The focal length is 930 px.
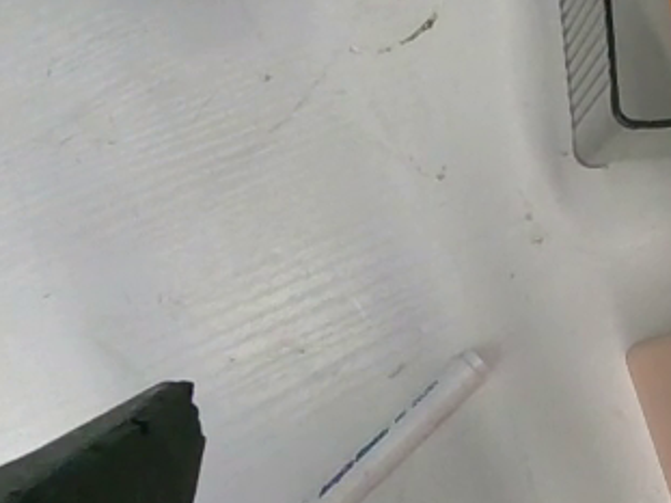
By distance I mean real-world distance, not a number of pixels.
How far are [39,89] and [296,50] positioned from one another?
0.09 metres

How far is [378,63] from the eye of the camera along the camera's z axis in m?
0.35

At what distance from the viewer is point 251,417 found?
0.33 m

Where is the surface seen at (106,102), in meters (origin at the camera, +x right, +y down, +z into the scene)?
(-0.080, -0.053, 0.351)

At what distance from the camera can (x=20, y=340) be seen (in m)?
0.34

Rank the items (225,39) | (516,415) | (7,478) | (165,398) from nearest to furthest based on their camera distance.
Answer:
(7,478) < (165,398) < (516,415) < (225,39)

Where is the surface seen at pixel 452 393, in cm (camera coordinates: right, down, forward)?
(4.1, 5.0, 32.4)

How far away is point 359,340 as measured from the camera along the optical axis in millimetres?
335

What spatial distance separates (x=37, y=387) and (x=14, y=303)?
0.03 m

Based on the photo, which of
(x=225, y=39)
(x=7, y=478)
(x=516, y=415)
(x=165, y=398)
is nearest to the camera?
(x=7, y=478)

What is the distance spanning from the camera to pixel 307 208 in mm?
343

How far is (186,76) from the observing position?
0.35 metres

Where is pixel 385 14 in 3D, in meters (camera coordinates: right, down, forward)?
(0.020, -0.089, 0.355)

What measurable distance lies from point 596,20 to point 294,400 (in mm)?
164

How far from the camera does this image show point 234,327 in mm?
336

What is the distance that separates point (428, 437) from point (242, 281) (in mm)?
86

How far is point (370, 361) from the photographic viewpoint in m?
0.33

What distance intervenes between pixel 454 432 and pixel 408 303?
0.161 feet

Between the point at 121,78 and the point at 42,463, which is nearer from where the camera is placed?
the point at 42,463

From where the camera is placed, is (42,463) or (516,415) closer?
(42,463)

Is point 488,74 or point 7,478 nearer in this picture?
point 7,478

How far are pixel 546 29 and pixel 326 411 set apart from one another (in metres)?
0.17

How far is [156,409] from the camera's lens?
5.30 inches
